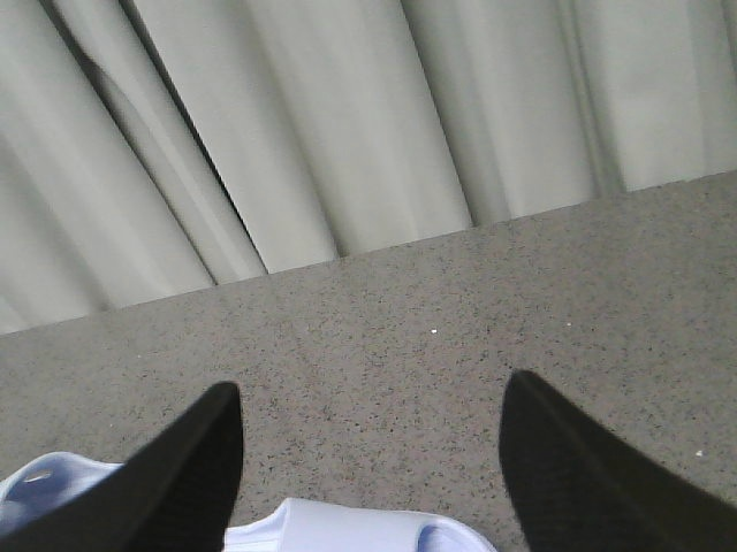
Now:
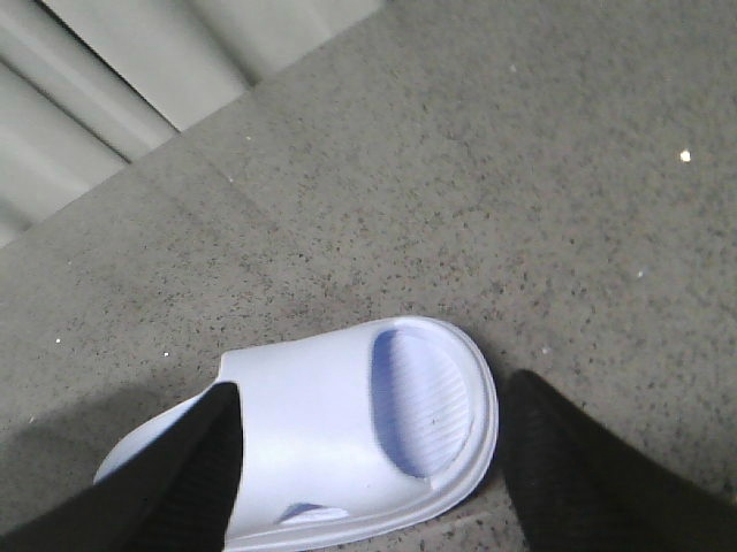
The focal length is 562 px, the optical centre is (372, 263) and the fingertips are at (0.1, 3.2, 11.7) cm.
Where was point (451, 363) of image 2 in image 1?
out of view
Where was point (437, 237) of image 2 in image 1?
[481, 451]
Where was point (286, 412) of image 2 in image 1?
out of view
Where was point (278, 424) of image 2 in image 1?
out of view
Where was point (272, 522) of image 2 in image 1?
out of view
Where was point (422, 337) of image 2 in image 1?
[457, 541]
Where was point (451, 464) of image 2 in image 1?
out of view
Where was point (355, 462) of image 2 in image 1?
out of view
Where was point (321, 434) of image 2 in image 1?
out of view
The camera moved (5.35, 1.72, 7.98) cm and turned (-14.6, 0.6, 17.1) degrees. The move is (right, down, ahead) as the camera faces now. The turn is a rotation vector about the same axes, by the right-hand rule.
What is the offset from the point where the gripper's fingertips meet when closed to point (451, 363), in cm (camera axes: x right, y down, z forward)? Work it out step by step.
Match in image 1: out of view, so can't triangulate
Depth ≈ 25.2 cm
Right of the camera = (x − centre x) × depth / focal length = (451 − 372) × 25.2 / 562 = 3.5 cm
Down from the camera = (y − centre y) × depth / focal length = (363 − 263) × 25.2 / 562 = 4.5 cm
From the fingertips = (right, down, depth) − fingertips = (3.5, 4.5, 25.2) − (0.1, 3.2, 11.7) = (3.4, 1.3, 13.5) cm
Would the fingertips close on that exact spot? no
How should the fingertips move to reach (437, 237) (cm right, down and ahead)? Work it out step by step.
Match in image 1: (481, 451)
Lens distortion: small
With the camera's turn undone = (481, 451) rotated by (14.6, -0.6, -17.1) degrees = (498, 266)
Disparity in x = 498 − 437 = 61 px
Pixels from centre = 498 − 372 = 126 px
Depth = (focal length × move right − pixels from centre × move ahead) / disparity = (562 × 5.35 − 126 × 7.98) / 61 = (3006.7 − 1005.48) / 61 = 2001.22 / 61 = 32.8 cm
Right of the camera = (x − centre x) × depth / focal length = (437 − 372) × 32.8 / 562 = 3.8 cm
Down from the camera = (y − centre y) × depth / focal length = (237 − 263) × 32.8 / 562 = -1.5 cm
From the fingertips = (right, down, depth) − fingertips = (3.8, -1.5, 32.8) − (0.1, 3.2, 11.7) = (3.7, -4.7, 21.1) cm
Would the fingertips close on that exact spot? no
